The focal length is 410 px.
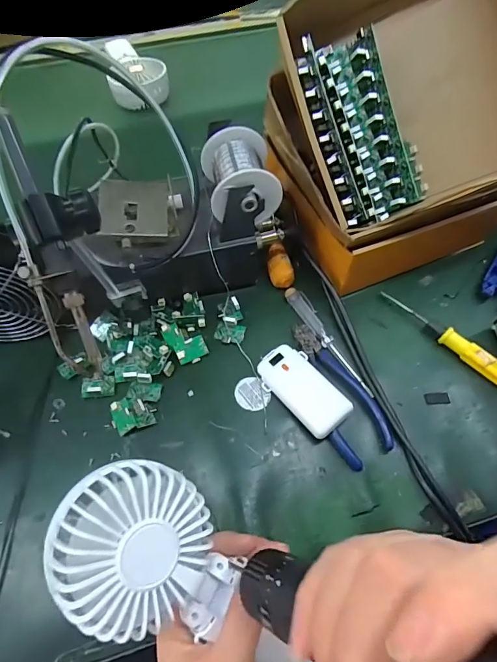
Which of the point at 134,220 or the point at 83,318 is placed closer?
the point at 83,318

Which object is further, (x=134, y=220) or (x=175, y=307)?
(x=175, y=307)

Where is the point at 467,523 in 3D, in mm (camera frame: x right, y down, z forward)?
(182, 160, 342)

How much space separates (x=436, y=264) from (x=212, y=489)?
357mm

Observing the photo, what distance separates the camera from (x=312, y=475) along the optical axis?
36.4 centimetres

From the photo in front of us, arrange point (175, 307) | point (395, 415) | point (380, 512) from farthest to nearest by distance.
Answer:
point (175, 307) → point (395, 415) → point (380, 512)

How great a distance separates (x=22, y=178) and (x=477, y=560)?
1.034 ft

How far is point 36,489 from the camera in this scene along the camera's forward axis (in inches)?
14.14

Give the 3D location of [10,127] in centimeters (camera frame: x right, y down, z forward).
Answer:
(-15.6, -13.3, 26.7)

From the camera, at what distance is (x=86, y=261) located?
354 mm

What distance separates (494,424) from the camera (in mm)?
384

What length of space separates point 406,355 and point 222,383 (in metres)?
0.190

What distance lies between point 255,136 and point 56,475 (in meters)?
0.360

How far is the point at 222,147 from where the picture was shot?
15.28 inches

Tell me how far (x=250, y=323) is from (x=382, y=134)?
220 millimetres

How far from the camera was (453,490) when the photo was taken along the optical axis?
1.158ft

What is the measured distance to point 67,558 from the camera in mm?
209

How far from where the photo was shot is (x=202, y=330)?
43.2cm

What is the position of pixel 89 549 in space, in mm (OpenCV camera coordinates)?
(-81, 112, 209)

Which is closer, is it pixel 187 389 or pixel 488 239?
pixel 187 389

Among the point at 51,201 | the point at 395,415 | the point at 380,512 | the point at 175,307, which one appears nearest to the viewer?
the point at 51,201

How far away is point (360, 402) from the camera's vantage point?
15.36 inches

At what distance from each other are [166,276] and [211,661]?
1.110 feet
